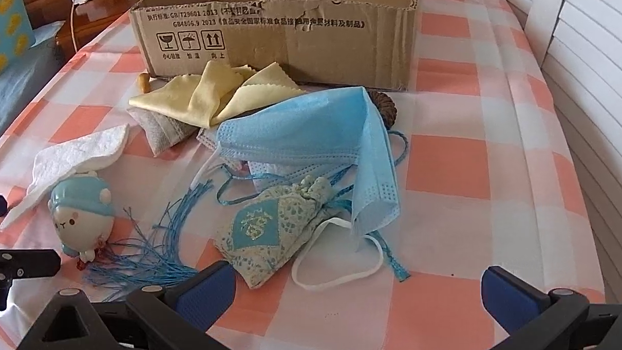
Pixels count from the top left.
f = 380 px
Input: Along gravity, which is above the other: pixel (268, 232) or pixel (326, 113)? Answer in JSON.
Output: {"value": "pixel (326, 113)"}
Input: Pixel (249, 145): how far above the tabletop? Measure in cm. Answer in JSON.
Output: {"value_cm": 2.9}
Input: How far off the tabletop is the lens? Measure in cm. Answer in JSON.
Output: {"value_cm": 18.5}
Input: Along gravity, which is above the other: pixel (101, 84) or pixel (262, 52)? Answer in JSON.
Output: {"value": "pixel (262, 52)"}
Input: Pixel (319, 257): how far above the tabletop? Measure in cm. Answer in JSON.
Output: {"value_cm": 0.0}
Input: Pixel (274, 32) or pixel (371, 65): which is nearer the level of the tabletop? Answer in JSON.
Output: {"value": "pixel (371, 65)"}
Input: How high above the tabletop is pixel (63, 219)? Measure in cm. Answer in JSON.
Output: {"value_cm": 3.5}
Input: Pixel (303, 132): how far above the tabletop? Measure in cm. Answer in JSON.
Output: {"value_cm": 3.2}
